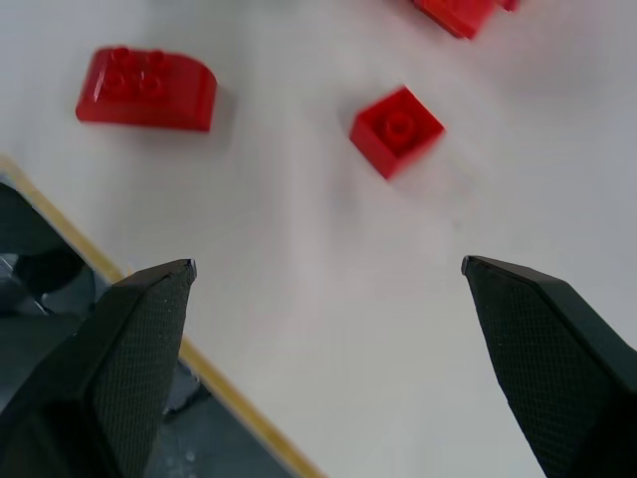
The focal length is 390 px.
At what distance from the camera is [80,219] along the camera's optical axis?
181 millimetres

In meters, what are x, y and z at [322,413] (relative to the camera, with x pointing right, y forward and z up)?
(0.004, 0.161, -0.072)

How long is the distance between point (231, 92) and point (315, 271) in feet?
0.348

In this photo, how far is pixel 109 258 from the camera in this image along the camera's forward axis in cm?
17.6

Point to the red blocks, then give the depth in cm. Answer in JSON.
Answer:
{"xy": [396, 129], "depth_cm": 18.2}

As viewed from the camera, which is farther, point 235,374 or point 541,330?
point 235,374

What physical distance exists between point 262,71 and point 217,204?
8.1 cm

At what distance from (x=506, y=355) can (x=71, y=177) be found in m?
0.196

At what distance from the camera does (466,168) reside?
200 millimetres

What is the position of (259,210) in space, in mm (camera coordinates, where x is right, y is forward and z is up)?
(-26, 187, 13)

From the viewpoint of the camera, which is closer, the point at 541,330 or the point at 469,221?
the point at 541,330

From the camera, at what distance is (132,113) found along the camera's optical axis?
0.612ft

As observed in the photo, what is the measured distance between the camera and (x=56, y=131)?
0.195 meters

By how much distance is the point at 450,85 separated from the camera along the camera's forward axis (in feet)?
0.711

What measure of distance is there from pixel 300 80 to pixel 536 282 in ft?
0.567

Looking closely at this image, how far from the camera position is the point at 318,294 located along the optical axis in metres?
0.177

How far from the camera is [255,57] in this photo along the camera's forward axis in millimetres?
216

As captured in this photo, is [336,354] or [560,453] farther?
[336,354]
